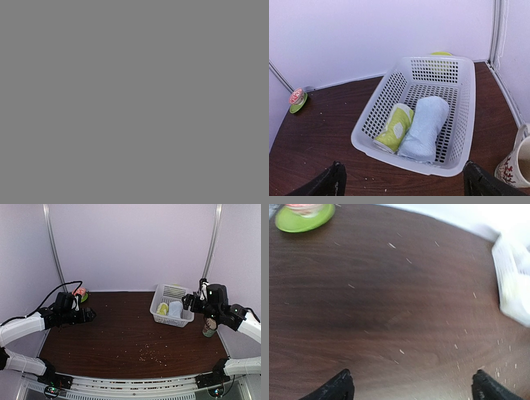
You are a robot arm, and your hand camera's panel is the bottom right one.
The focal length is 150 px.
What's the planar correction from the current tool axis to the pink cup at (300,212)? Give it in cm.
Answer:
left: 25.3cm and up: 18.4cm
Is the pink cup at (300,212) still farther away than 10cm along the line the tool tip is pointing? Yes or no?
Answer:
yes
